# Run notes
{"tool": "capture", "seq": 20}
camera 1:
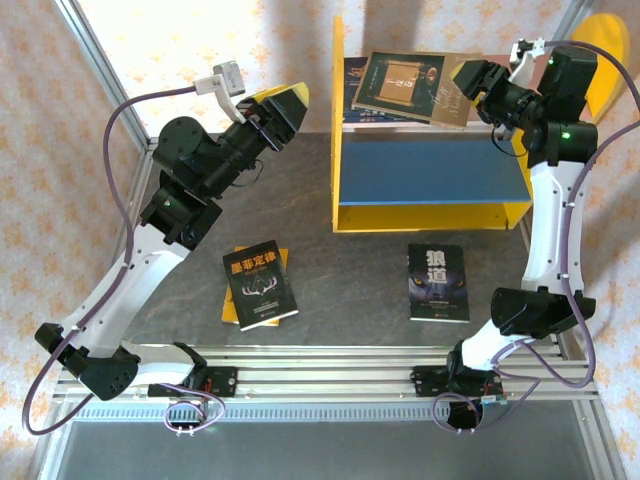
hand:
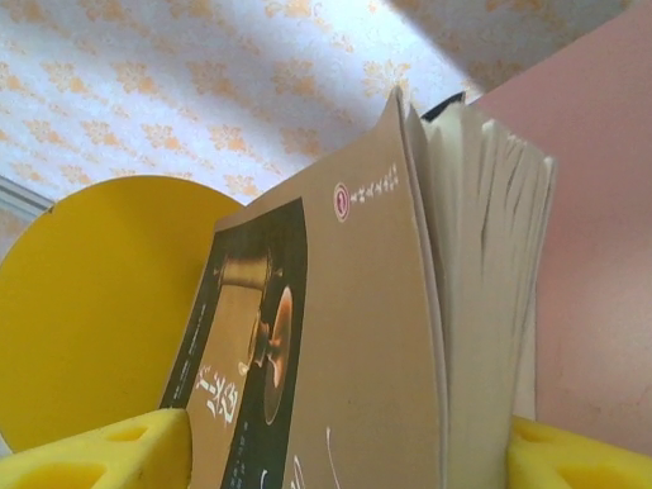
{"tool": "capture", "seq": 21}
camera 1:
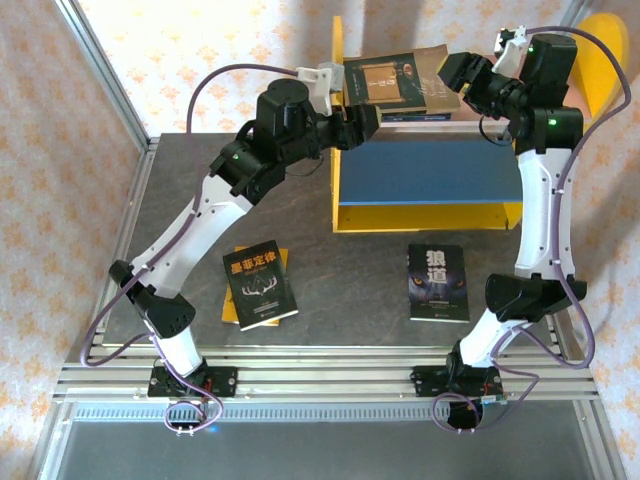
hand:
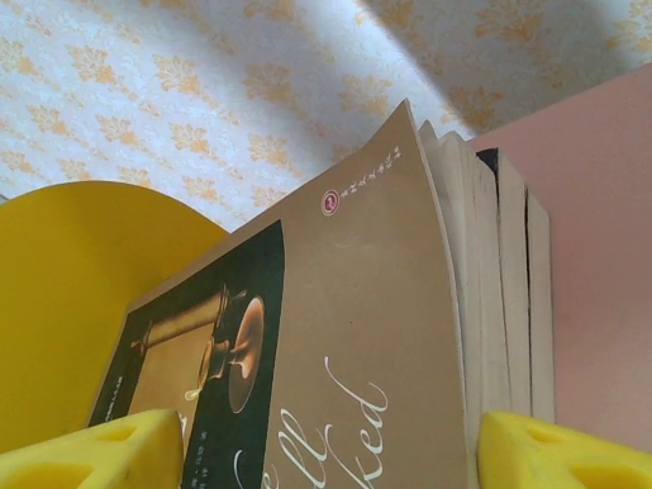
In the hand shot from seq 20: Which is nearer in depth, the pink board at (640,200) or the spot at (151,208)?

The pink board at (640,200).

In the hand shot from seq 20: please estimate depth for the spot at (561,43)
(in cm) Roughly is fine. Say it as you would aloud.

Forty centimetres.

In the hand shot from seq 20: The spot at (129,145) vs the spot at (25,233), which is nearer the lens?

The spot at (25,233).

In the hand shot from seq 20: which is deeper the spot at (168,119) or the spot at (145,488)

The spot at (168,119).

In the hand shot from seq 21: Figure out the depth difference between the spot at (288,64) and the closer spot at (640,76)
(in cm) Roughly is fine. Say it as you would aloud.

Twenty-seven centimetres.

